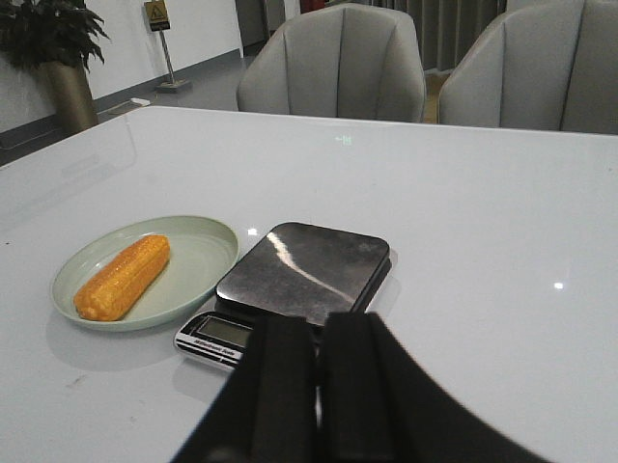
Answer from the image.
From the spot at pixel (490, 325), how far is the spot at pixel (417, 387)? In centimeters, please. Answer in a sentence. The vector from the spot at pixel (490, 325) to the spot at pixel (417, 387) has a length of 38 centimeters.
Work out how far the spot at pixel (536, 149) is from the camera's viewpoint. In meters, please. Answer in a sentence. Measured from the camera, the spot at pixel (536, 149) is 0.75 meters away.
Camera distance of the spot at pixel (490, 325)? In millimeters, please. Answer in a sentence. From the viewpoint of this photo, the spot at pixel (490, 325) is 430 millimeters away.
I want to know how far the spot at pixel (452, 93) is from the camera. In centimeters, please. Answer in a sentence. Seen from the camera, the spot at pixel (452, 93) lies at a depth of 105 centimeters.
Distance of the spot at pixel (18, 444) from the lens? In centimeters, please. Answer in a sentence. The distance between the lens and the spot at pixel (18, 444) is 37 centimeters.
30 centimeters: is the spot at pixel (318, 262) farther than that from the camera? Yes.
